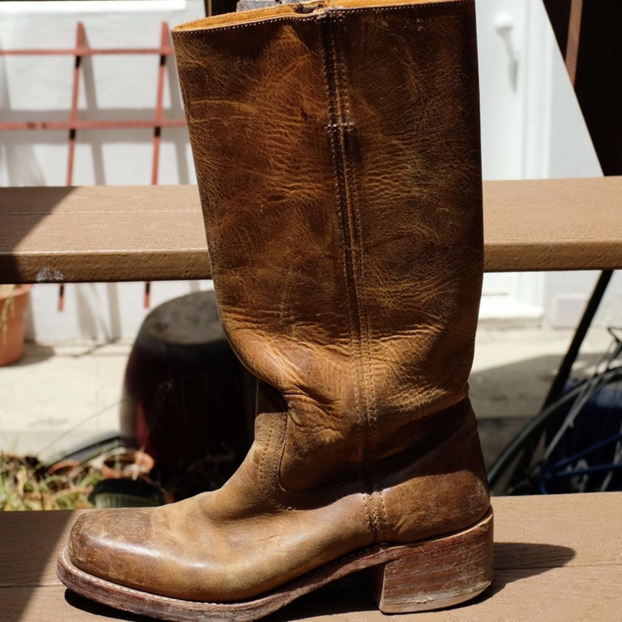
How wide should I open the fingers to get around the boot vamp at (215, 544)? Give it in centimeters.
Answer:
Side to side, the width of the boot vamp at (215, 544) is about 8.1cm.
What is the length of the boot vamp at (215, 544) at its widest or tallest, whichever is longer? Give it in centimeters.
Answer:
The actual length of the boot vamp at (215, 544) is close to 22.4cm.
